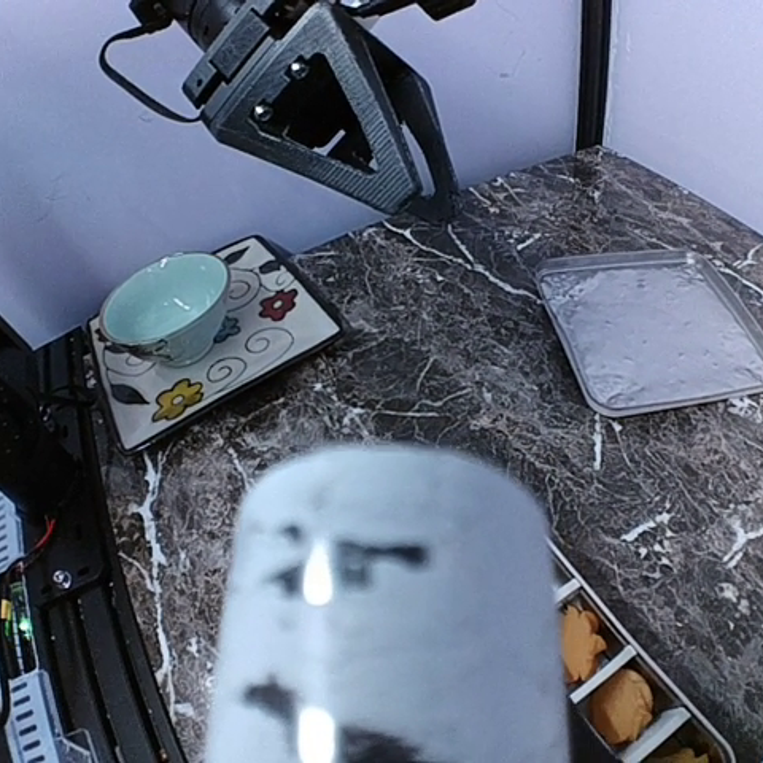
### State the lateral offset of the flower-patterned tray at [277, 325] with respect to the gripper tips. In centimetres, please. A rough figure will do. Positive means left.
12

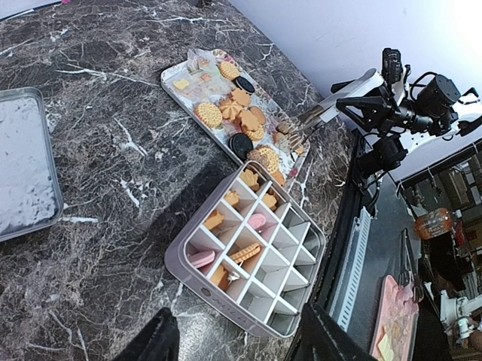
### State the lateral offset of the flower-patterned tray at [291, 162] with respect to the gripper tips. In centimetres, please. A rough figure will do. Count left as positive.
-11

